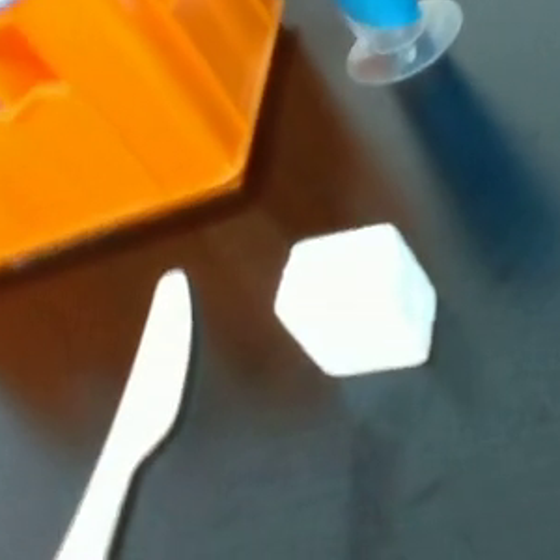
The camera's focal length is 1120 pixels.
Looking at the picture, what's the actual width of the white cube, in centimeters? 5.0 cm
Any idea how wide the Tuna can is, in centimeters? The camera can't see the Tuna can from here.
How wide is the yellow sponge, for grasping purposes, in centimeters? I can't spot any yellow sponge.
